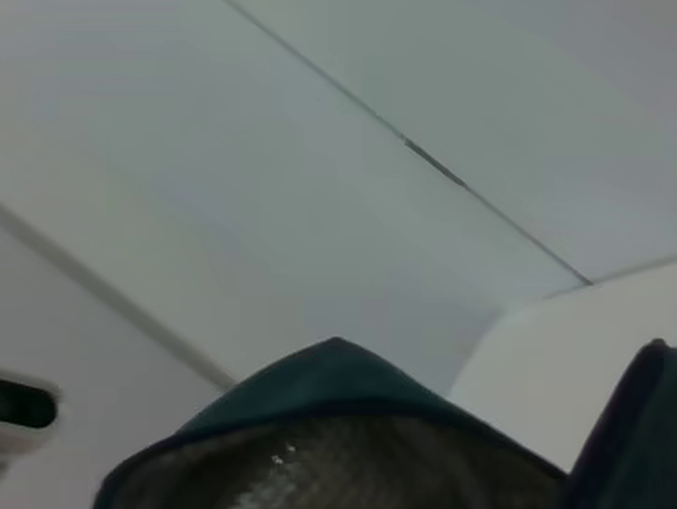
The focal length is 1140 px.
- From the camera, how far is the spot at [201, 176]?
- Approximately 81.9 centimeters
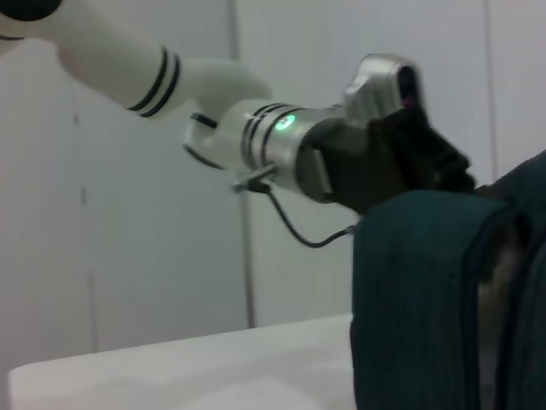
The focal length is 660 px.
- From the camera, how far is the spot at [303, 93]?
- Approximately 113.5 centimeters
